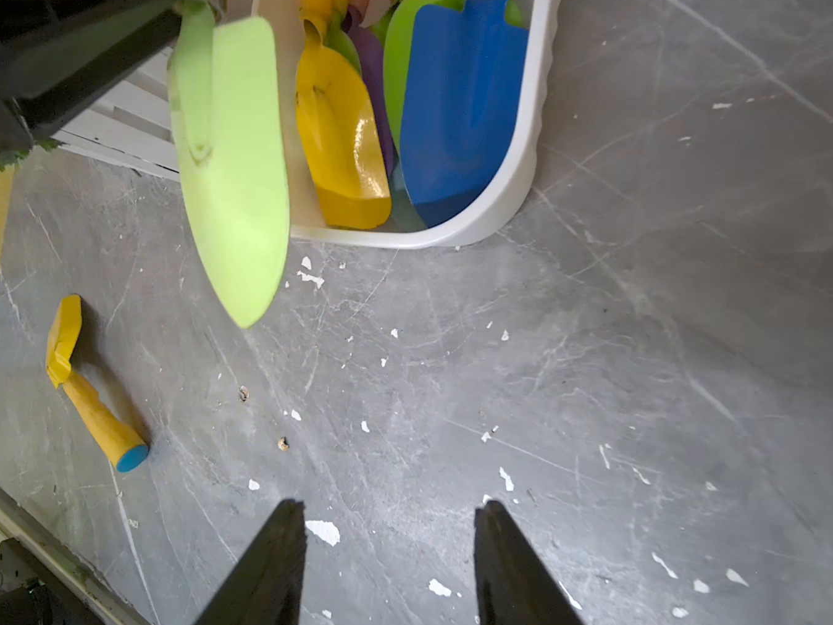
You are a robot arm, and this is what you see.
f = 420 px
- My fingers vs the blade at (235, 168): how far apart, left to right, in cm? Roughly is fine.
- left by 5 cm
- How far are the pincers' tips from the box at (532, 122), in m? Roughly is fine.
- 0.13 m
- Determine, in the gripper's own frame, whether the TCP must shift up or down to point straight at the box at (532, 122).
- up
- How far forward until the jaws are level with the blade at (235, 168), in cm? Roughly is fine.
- 8 cm
